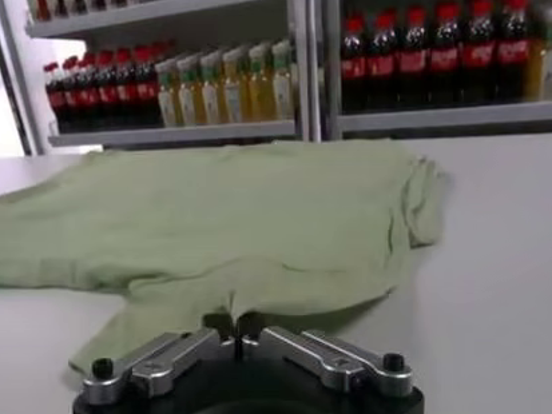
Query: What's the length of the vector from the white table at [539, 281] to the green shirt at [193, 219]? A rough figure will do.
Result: roughly 31 cm
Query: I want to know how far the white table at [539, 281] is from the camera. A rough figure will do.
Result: I'd say 33 cm.
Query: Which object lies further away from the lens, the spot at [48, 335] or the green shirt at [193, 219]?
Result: The green shirt at [193, 219], it's more distant.
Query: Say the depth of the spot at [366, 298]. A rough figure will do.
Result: 31 cm, roughly.
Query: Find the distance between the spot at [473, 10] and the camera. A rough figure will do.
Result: 112 cm or so.
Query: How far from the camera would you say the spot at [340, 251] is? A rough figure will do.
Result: I'd say 38 cm.
